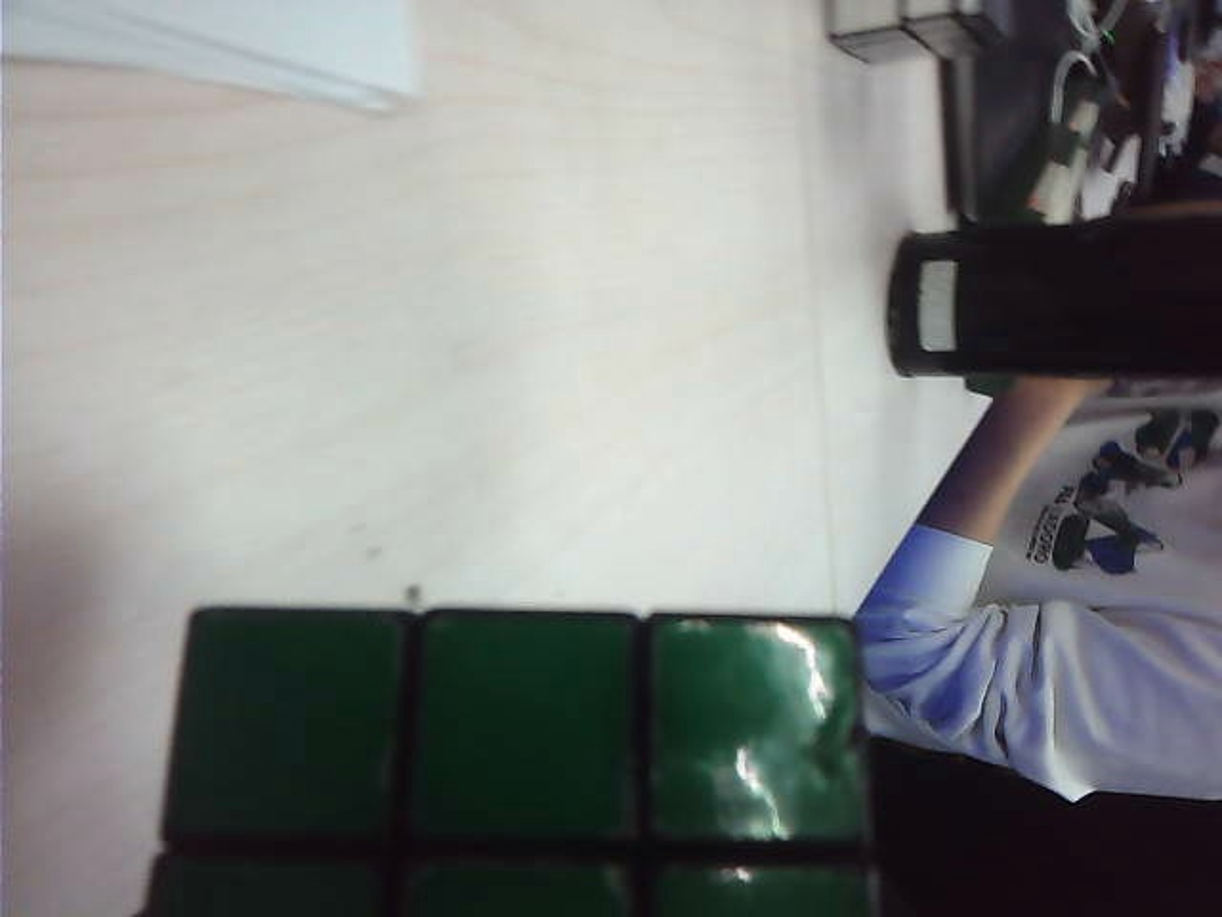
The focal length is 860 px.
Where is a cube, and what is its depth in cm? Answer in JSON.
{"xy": [757, 755], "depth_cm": 7.6}
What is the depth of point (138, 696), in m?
0.131
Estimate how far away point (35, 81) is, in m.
0.112
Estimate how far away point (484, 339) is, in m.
0.187
